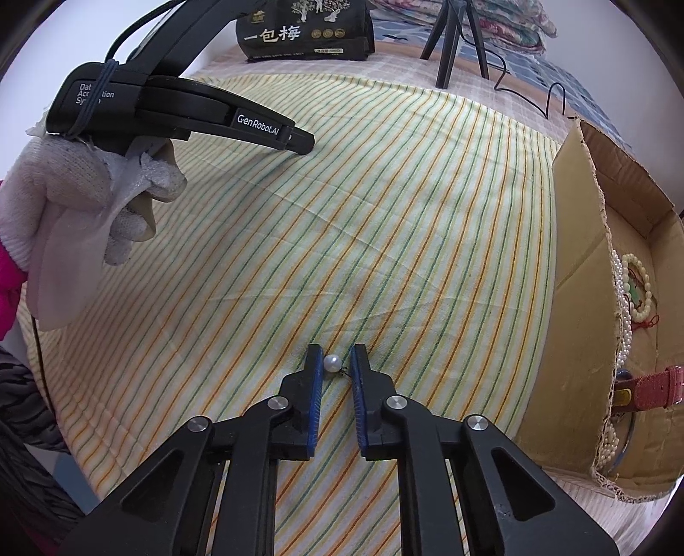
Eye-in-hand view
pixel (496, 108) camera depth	22 cm
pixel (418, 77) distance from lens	26 cm
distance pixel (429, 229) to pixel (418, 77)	27 cm
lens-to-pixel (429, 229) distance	15 cm
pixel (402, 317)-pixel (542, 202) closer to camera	Pixel (402, 317)
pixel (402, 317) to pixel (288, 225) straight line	9 cm
